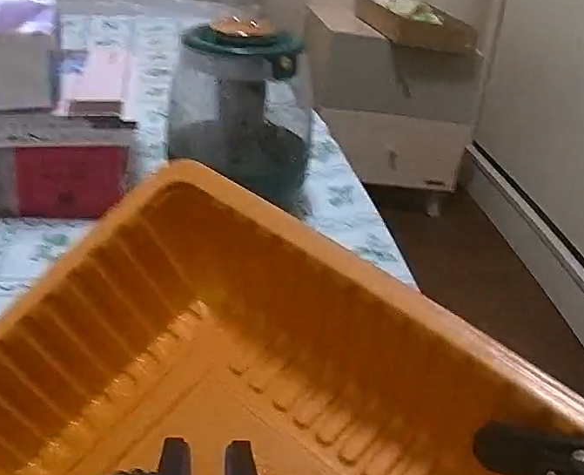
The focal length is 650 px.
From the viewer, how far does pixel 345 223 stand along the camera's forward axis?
1.855 feet

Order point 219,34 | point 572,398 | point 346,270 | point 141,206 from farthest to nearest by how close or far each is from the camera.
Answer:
point 219,34, point 141,206, point 346,270, point 572,398

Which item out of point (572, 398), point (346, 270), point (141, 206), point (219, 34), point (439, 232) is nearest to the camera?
point (572, 398)

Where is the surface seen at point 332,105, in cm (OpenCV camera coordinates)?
(10.0, -31.5, 152.6)

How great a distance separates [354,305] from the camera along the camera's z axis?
260mm

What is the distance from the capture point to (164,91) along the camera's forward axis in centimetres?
80.4

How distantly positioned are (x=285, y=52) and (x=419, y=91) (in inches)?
44.13

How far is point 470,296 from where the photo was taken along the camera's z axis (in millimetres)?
1461

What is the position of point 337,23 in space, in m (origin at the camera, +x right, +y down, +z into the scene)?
(0.118, -0.520, 1.521)

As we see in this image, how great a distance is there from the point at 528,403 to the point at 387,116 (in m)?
1.40

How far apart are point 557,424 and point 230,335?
17.6 cm

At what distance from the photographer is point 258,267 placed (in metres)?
0.30

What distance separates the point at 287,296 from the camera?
0.29 meters

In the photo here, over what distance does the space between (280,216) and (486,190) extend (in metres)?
1.61

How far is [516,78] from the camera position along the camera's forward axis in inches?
66.45

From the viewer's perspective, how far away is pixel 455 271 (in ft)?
5.08

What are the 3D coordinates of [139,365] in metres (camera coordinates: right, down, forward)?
(-0.078, 0.065, 0.322)

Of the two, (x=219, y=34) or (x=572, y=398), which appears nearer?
(x=572, y=398)

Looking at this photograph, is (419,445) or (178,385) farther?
(178,385)

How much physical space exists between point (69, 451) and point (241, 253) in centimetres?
13.1

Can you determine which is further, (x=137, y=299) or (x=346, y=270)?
(x=137, y=299)

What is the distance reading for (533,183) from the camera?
1.62 meters

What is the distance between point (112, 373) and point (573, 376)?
3.892 feet
